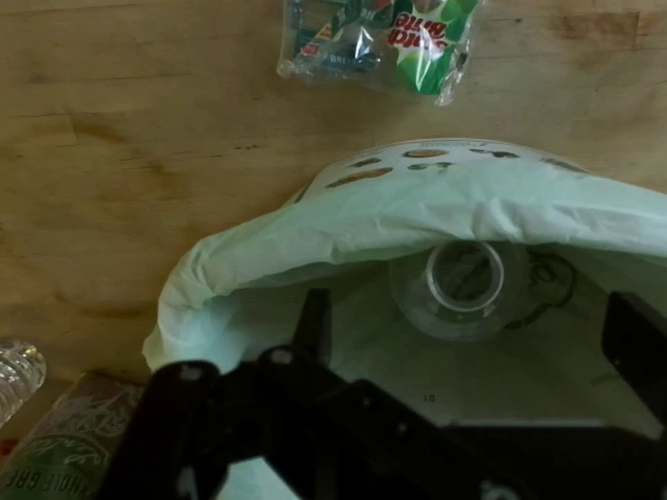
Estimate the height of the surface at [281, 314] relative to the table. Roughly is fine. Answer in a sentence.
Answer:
Its height is 6 inches.
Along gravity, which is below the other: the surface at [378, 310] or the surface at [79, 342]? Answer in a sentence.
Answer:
The surface at [79, 342] is lower.
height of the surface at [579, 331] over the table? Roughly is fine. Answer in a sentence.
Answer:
Its height is 5 inches.
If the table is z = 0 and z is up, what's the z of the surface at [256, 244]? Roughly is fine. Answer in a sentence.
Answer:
It's 8 inches up.
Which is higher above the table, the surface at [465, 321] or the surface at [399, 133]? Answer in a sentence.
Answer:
The surface at [465, 321] is higher.
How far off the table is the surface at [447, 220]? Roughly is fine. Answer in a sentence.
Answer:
It's 8 inches up.
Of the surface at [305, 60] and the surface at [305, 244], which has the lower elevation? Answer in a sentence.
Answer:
The surface at [305, 60] is lower.
